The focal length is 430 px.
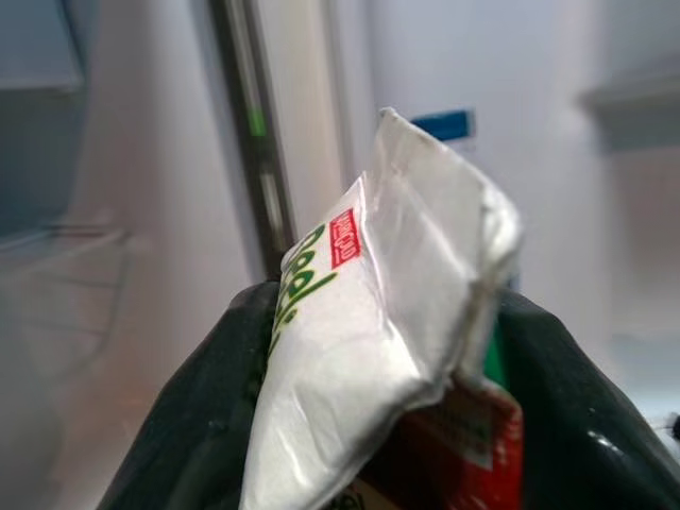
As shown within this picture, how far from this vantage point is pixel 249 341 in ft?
0.223

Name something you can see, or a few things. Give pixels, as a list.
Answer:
- white packet (388, 330)

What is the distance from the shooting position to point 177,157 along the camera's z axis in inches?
11.44

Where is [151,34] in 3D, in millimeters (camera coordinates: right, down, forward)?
(-118, -138, 265)

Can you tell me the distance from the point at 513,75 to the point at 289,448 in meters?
0.242

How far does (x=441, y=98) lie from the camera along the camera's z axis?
24.2 centimetres

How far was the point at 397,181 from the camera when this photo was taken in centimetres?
7.6

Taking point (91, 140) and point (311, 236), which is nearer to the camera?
point (311, 236)

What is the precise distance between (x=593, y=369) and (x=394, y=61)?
0.692ft

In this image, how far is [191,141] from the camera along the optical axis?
281mm

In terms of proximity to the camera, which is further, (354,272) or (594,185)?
(594,185)

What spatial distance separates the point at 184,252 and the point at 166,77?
121mm

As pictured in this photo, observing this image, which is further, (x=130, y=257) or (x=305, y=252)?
(x=130, y=257)

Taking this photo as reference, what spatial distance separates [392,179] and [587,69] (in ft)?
0.705

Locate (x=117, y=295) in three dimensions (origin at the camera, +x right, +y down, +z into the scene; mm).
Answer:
(-194, 34, 370)

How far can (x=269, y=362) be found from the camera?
6.6 cm

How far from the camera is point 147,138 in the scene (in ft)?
0.966

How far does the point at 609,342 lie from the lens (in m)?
0.289
